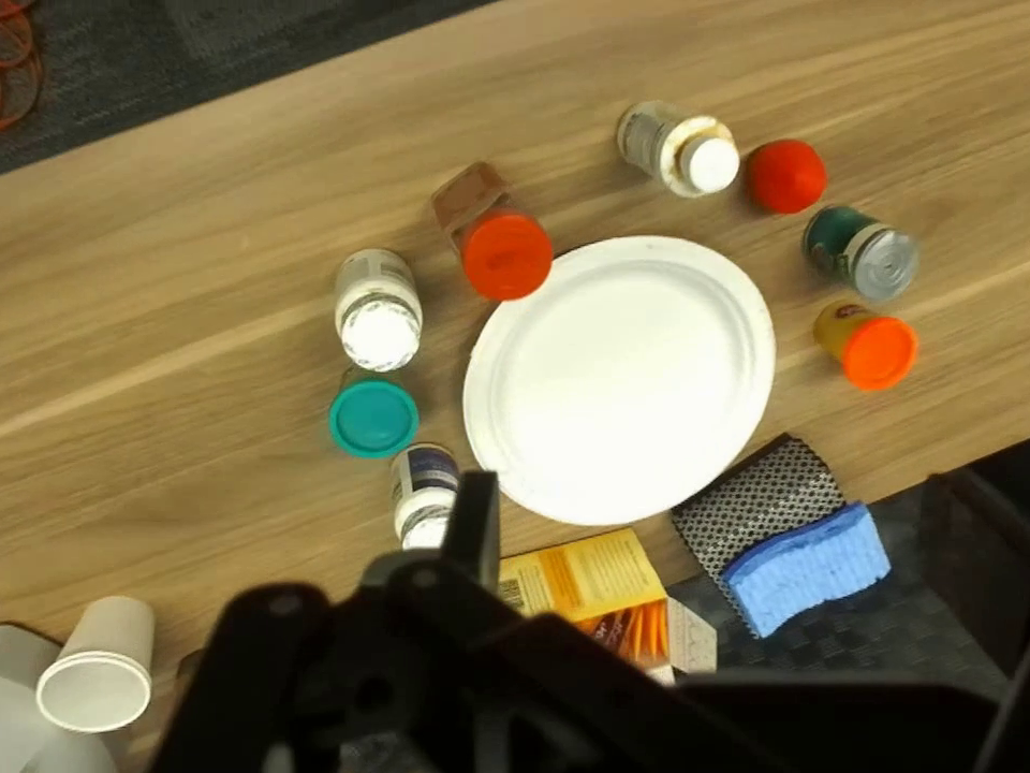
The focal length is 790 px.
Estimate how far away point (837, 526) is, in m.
0.55
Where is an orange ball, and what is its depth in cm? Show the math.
Pixel: (788, 176)
Edges: (786, 140), (786, 214)
Apparent span = 214 − 140 = 74 px
Real span ≈ 4.3 cm
Depth = focal length × real span / apparent span = 790 × 4.3 / 74 = 45.9 cm
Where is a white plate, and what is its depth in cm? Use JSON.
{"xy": [626, 387], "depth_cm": 55.0}
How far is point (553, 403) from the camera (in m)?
0.54
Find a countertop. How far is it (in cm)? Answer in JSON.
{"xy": [141, 267], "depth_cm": 44.3}
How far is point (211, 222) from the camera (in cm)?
44.1
